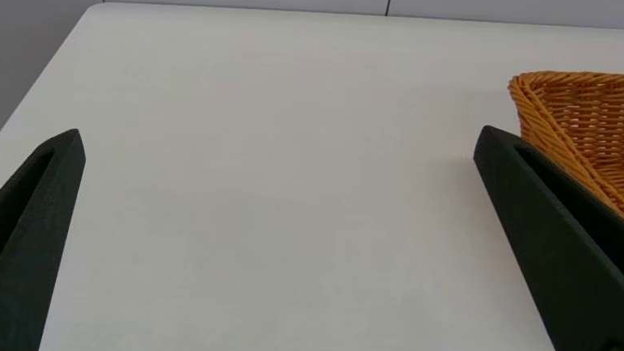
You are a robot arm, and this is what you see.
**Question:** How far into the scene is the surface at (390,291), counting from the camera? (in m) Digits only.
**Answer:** 0.378

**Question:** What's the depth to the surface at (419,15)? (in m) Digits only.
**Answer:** 0.771

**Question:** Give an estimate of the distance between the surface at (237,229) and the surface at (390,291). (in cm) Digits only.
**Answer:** 12.2

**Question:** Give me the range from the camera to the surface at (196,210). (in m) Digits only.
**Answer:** 0.410

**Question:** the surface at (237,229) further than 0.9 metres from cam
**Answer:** nope

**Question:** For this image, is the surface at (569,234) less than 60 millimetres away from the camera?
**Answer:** nope

